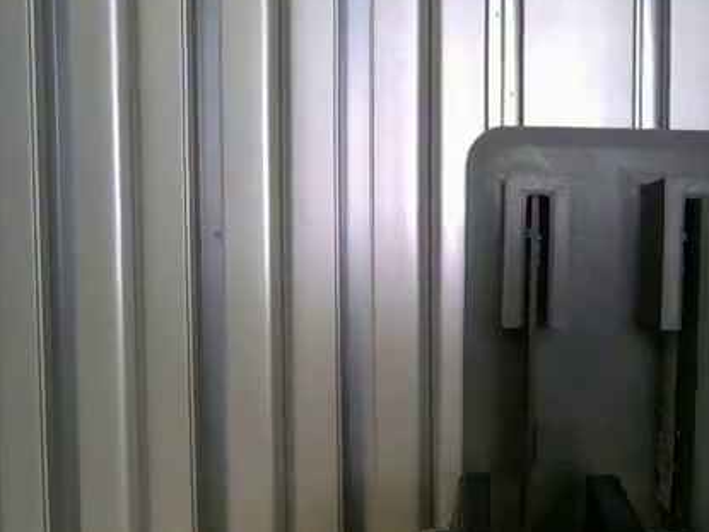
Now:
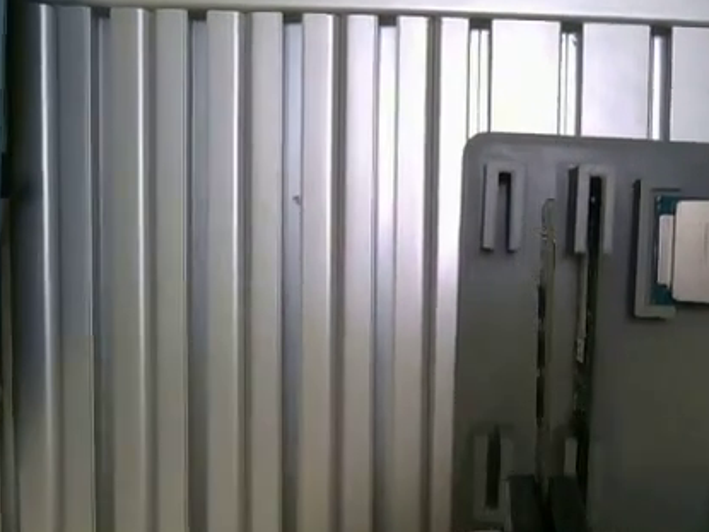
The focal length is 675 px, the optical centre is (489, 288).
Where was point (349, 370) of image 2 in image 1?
[302, 494]
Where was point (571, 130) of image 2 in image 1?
[650, 116]
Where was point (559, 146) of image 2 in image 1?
[626, 147]
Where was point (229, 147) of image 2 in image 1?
[112, 152]
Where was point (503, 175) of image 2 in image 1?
[534, 199]
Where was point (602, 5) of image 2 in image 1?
out of view
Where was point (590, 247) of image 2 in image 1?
[684, 317]
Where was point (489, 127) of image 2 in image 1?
[520, 111]
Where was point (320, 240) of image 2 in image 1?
[254, 295]
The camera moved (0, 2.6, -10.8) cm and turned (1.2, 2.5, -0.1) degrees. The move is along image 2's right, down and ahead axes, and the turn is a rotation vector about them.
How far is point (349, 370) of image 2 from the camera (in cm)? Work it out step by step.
Match in image 1: (302, 494)
Lens distortion: small
Without the rotation = (302, 494) rotated by (-1.2, -2.5, 0.1) degrees = (268, 512)
Shift in y = 512 - 370 = 142 px
Pixels from centre = 512 - 288 = 224 px
Depth = (focal length * move down - pixels from centre * move ahead) / shift = (675 * 2.6 - 224 * (-10.8)) / 142 = (1755 - (-2419.2)) / 142 = 4174.2 / 142 = 29.4 cm
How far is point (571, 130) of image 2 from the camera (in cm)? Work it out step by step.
Match in image 1: (650, 116)
Lens distortion: small
Without the rotation = (650, 116) rotated by (-1.2, -2.5, 0.1) degrees = (619, 133)
Shift in x = 619 - 571 = 48 px
Pixels from centre = 619 - 489 = 130 px
Depth = (focal length * move right - pixels from centre * move ahead) / shift = (675 * 0 - 130 * (-10.8)) / 48 = (0 - (-1404)) / 48 = 1404 / 48 = 29.2 cm
